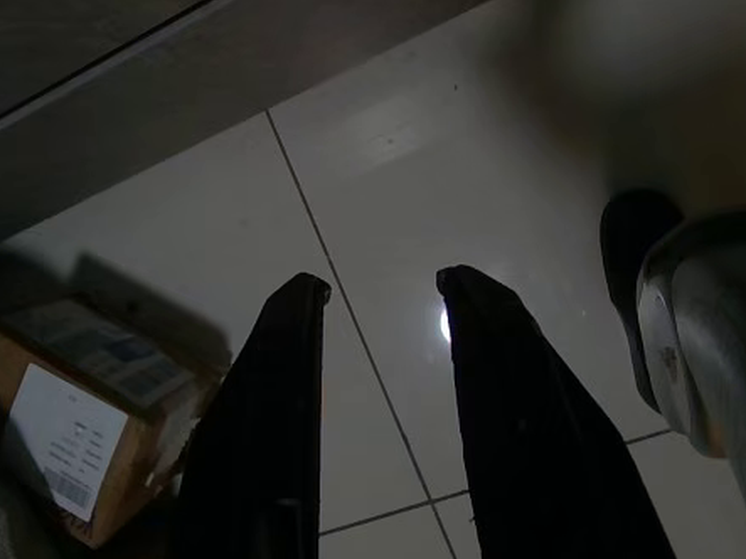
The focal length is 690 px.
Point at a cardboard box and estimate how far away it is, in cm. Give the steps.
Pixel: (90, 408)
Edges: (27, 484), (114, 320)
Size in the image = √((114 - 27)² + (484 - 320)²) = 186 px
True size ≈ 16.7 cm
Distance from the camera = focal length · true size / size in the image = 690 · 16.7 / 186 = 62.0 cm
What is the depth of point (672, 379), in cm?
31.2
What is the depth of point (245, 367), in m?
0.08
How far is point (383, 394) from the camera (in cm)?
69.8
